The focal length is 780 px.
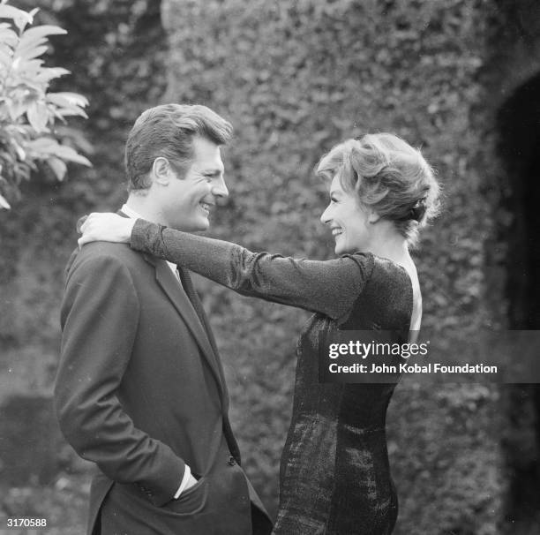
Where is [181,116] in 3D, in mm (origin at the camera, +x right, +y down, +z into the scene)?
(-304, -519, 2680)

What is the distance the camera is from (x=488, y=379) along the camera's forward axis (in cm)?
430

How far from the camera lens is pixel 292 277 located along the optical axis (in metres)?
2.46

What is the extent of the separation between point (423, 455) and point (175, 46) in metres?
2.84

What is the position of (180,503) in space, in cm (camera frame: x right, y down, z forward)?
(-27, 72, 239)

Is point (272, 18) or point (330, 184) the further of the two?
point (272, 18)

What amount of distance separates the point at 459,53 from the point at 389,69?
38 cm

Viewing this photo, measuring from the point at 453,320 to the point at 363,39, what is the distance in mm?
1620

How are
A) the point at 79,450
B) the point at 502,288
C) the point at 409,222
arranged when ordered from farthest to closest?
the point at 502,288, the point at 409,222, the point at 79,450

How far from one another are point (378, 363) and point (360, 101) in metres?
2.17

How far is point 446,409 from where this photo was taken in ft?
14.0

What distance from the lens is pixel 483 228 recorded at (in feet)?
14.0

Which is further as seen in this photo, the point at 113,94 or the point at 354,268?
the point at 113,94

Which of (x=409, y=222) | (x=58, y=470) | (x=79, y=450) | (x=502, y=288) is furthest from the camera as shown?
(x=58, y=470)

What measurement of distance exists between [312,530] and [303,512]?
62 millimetres

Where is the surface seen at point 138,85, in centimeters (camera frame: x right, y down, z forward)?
(-101, -141, 604)

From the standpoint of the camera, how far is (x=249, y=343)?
15.2 ft

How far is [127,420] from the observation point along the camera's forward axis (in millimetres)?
2289

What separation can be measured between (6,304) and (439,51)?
4.08 m

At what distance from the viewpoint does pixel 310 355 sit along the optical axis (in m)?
2.57

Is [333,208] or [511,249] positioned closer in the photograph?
[333,208]

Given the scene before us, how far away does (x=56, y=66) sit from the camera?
5996mm

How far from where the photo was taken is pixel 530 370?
14.2 feet
